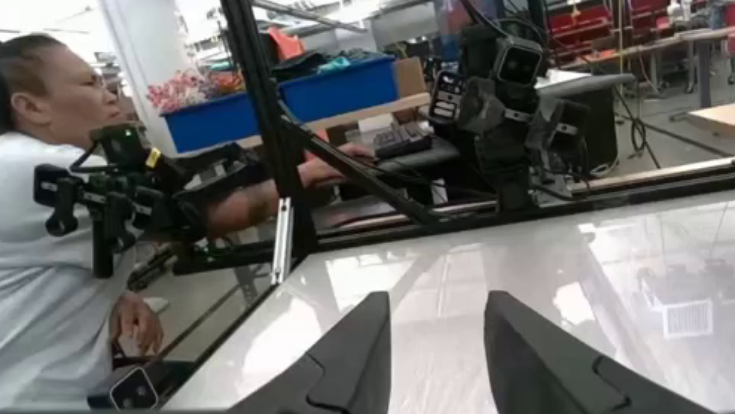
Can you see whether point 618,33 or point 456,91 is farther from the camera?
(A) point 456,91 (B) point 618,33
B
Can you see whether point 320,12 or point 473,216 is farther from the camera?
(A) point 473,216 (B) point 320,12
B
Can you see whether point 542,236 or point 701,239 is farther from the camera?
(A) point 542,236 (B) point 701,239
A
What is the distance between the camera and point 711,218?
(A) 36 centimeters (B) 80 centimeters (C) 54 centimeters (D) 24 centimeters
C
